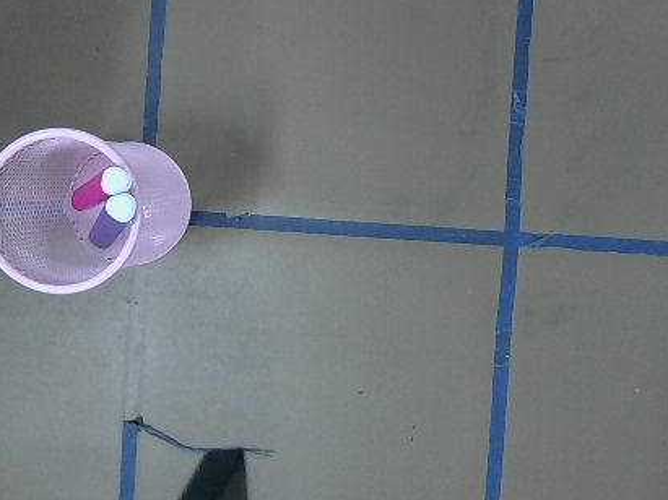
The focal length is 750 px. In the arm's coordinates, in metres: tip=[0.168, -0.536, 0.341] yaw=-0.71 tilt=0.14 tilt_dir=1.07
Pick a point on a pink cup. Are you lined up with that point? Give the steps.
Pink cup: pixel (31, 229)
Spot straight below the gripper: (451, 297)
Gap right in the image: about -0.250 m
Gap up in the image: about 0.050 m
Image right, in the arm's axes = (cos(yaw), sin(yaw)) = (cos(-0.71), sin(-0.71)) = (0.758, -0.652)
Image up, in the arm's axes = (-sin(yaw), cos(yaw)) = (0.652, 0.758)
Move = gap right * image right + gap up * image up = -0.250 * (0.758, -0.652) + 0.050 * (0.652, 0.758) = (-0.157, 0.201) m
Goal = tip + move = (0.168, -0.536) + (-0.157, 0.201) = (0.011, -0.335) m
Distance to move = sqrt((-0.157)^2 + 0.201^2) = 0.255 m
Lined up (within 0.02 m)? 0.255 >= 0.02, so no
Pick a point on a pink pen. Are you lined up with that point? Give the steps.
Pink pen: pixel (114, 181)
Spot straight below the gripper: (451, 297)
Gap right in the image: about -0.175 m
Gap up in the image: about 0.075 m
Image right, in the arm's axes = (cos(yaw), sin(yaw)) = (cos(-0.71), sin(-0.71)) = (0.758, -0.652)
Image up, in the arm's axes = (-sin(yaw), cos(yaw)) = (0.652, 0.758)
Move = gap right * image right + gap up * image up = -0.175 * (0.758, -0.652) + 0.075 * (0.652, 0.758) = (-0.084, 0.171) m
Goal = tip + move = (0.168, -0.536) + (-0.084, 0.171) = (0.084, -0.365) m
Distance to move = sqrt((-0.084)^2 + 0.171^2) = 0.191 m
Lined up (within 0.02 m)? 0.191 >= 0.02, so no
